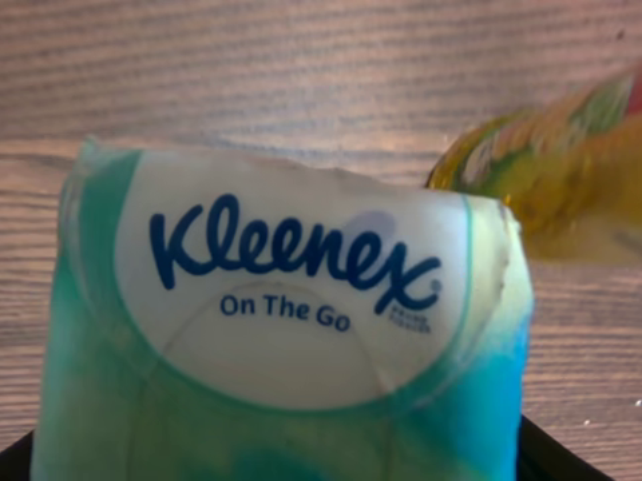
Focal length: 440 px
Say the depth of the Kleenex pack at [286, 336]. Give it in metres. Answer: ~0.044 metres
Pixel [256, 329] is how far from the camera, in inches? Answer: ~1.7 inches
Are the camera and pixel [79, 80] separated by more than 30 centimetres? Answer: no
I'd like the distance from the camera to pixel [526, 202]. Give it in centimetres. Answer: ~12.3 centimetres
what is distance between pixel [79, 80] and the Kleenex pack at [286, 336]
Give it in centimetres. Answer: ~17.0 centimetres
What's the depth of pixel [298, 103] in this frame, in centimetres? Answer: ~18.0 centimetres
